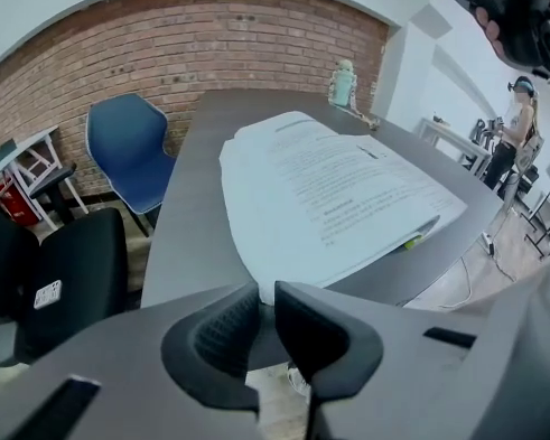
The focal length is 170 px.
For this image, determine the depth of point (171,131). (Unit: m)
1.021
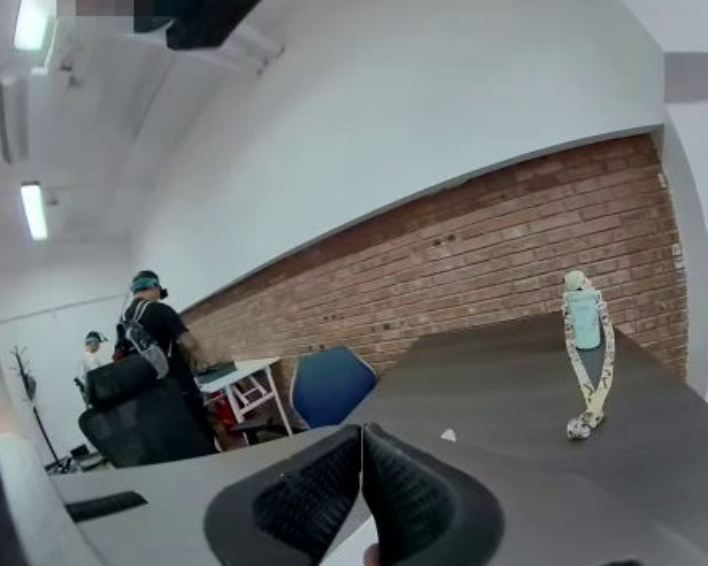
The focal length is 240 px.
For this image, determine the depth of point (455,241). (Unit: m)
1.188
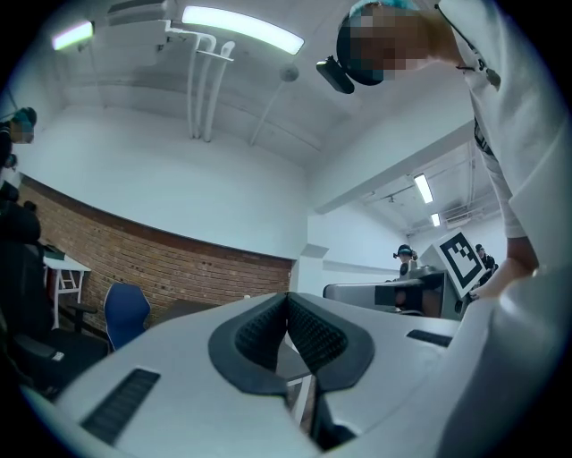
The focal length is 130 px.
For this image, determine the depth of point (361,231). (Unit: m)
3.040
